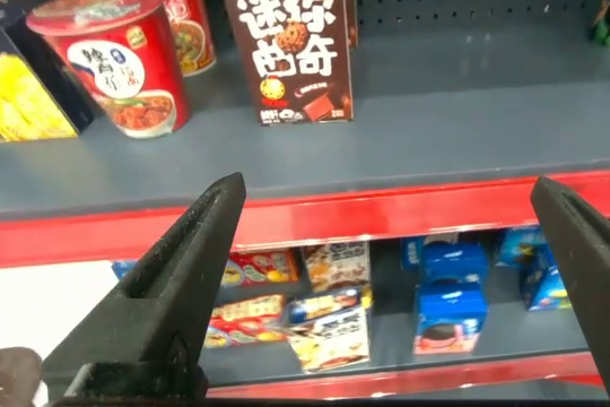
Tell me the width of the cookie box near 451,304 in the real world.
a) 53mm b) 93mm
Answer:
b) 93mm
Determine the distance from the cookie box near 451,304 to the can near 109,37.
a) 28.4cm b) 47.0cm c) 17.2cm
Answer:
b) 47.0cm
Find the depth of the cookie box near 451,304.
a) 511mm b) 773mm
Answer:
a) 511mm
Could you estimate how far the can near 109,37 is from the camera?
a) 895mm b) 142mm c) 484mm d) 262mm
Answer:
d) 262mm
